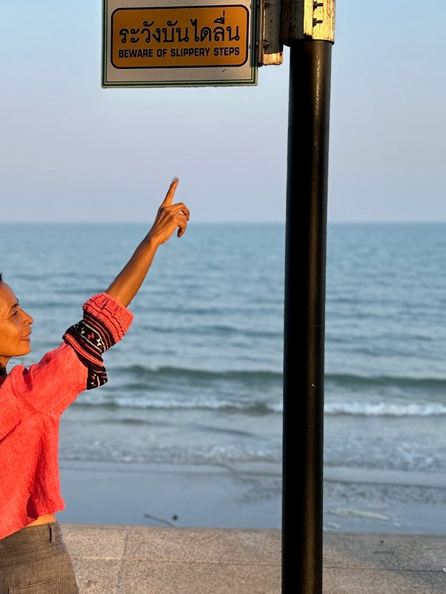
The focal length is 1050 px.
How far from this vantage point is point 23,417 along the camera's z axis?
256 centimetres

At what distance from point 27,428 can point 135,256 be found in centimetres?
52

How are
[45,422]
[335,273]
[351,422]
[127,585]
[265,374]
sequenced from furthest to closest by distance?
[335,273] → [265,374] → [351,422] → [127,585] → [45,422]

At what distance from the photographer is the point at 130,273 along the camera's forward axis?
2644 millimetres

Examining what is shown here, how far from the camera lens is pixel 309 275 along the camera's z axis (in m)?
2.72

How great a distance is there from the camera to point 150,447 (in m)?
12.7

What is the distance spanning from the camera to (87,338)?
8.38ft

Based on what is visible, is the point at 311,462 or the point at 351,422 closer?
the point at 311,462

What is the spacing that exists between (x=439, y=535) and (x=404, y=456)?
5971 millimetres

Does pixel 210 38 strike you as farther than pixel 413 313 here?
No

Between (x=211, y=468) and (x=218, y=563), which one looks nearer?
(x=218, y=563)

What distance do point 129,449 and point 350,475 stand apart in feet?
9.13

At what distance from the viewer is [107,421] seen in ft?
47.9

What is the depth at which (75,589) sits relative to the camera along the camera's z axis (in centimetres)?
273

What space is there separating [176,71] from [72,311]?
3189cm

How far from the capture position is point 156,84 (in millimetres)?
2772

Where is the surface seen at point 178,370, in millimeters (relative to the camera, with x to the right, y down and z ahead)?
(-918, 1485, 21238)

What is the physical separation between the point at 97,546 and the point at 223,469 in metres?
5.33

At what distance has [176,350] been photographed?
24925mm

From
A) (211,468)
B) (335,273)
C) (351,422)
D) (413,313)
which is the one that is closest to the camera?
(211,468)

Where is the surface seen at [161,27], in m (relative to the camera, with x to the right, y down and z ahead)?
(-0.16, -0.71, 2.77)

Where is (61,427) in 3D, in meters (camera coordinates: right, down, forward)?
(-2.25, 1.83, 14.56)

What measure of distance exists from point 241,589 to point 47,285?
135 ft
